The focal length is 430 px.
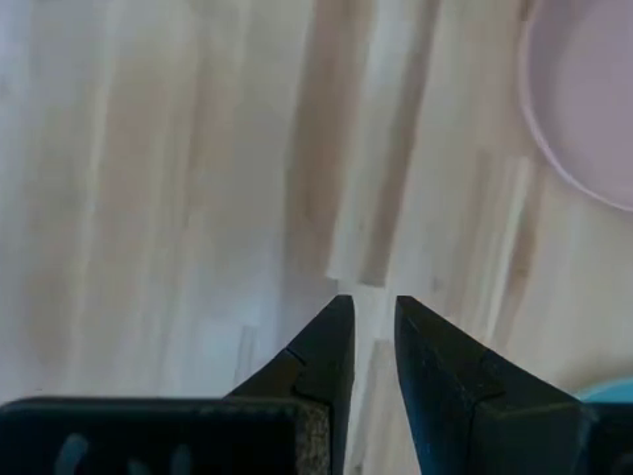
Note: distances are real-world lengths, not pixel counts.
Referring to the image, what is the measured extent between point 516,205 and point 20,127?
368 mm

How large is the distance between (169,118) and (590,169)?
0.309m

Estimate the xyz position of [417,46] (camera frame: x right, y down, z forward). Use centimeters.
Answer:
(7.2, -13.5, 30.0)

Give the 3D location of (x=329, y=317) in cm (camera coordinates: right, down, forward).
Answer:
(0.3, 1.7, 9.0)

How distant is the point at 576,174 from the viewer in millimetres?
301

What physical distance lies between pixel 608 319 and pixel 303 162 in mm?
258

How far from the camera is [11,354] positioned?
342 millimetres

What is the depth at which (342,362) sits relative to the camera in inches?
2.76

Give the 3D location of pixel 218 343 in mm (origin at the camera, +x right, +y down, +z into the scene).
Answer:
(-75, 81, 330)

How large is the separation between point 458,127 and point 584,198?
108 mm

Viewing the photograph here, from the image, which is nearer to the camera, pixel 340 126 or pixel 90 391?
pixel 340 126

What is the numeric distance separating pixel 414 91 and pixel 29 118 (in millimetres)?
281

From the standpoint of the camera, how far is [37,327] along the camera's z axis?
33.8cm

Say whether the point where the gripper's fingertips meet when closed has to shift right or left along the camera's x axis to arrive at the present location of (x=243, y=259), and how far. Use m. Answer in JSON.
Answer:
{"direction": "left", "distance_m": 0.070}

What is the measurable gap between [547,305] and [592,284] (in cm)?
3.7

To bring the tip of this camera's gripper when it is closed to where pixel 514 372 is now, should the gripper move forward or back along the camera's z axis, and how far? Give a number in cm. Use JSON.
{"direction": "back", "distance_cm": 4.3}

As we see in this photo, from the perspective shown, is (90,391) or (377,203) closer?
(377,203)

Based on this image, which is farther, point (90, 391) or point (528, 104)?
point (90, 391)

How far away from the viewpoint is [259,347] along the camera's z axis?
12.91 inches

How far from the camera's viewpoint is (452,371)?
0.223ft

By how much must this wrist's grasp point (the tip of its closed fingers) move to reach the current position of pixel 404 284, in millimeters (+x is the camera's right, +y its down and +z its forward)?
(50, 15, 208)

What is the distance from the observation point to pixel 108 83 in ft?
1.038

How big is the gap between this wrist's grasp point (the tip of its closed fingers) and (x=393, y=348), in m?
0.227

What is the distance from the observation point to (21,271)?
1.096 feet

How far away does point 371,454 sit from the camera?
1.086 ft
